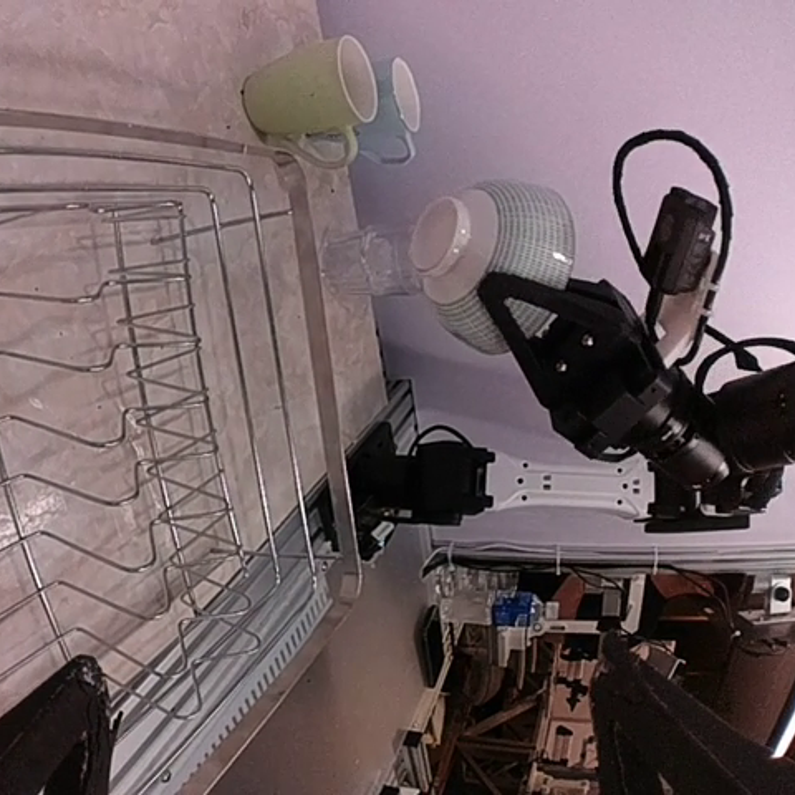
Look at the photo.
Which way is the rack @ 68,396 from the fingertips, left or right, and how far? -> 158 mm left
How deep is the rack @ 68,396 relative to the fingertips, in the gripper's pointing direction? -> Roughly 223 mm
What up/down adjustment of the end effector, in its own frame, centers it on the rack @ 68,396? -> 51 mm down
